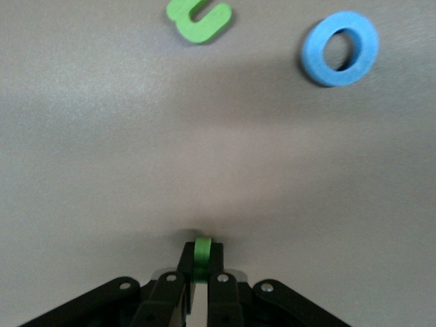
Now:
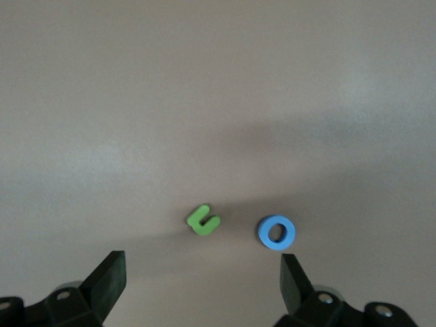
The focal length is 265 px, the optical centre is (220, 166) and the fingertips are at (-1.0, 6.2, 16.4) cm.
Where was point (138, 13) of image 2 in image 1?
out of view
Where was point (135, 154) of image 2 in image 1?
out of view
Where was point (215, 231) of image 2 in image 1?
[221, 39]
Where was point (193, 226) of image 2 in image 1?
[177, 20]
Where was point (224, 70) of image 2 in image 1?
out of view
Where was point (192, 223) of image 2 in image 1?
[175, 14]
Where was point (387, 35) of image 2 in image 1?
out of view
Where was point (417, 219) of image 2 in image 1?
out of view
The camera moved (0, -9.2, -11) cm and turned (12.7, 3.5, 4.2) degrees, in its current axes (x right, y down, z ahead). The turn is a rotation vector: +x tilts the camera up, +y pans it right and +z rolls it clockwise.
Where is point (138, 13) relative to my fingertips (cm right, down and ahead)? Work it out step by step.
In image 1: out of view, so can't triangulate
Depth by eye ≈ 23.4 cm
Right of the camera = (x − centre x) × depth / focal length = (138 − 220) × 23.4 / 265 = -7.2 cm
Down from the camera = (y − centre y) × depth / focal length = (13 − 166) × 23.4 / 265 = -13.5 cm
From the fingertips = (right, down, depth) − fingertips = (-7.2, -13.5, 23.4) − (-1.0, 6.2, 16.4) = (-6.2, -19.7, 7.0) cm
Would the fingertips close on that exact spot? no
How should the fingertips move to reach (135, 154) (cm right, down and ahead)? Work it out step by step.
In image 1: out of view, so can't triangulate
Depth by eye ≈ 24.1 cm
Right of the camera = (x − centre x) × depth / focal length = (135 − 220) × 24.1 / 265 = -7.7 cm
Down from the camera = (y − centre y) × depth / focal length = (154 − 166) × 24.1 / 265 = -1.1 cm
From the fingertips = (right, down, depth) − fingertips = (-7.7, -1.1, 24.1) − (-1.0, 6.2, 16.4) = (-6.7, -7.3, 7.7) cm
Would the fingertips close on that exact spot? no
